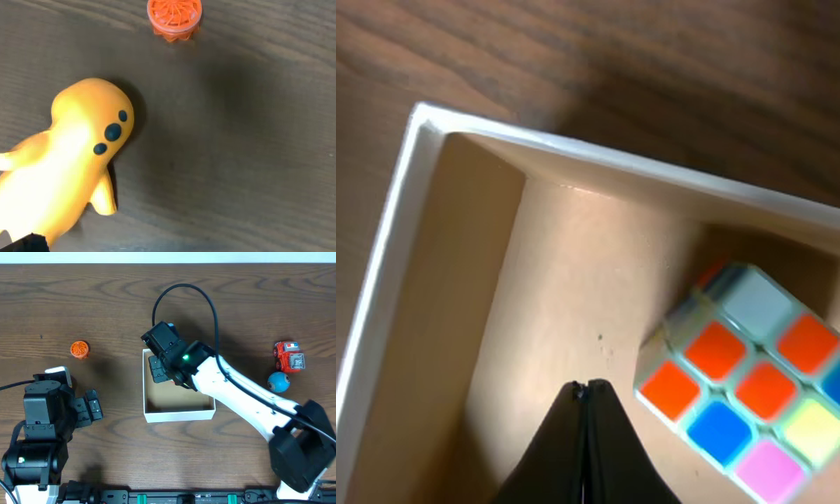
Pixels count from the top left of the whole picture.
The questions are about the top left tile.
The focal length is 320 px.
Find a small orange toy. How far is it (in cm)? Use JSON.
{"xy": [172, 11], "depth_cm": 29.7}
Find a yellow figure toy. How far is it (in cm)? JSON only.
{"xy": [66, 163], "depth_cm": 22.1}
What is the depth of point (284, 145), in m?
0.297
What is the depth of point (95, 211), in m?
0.271
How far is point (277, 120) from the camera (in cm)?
30.3
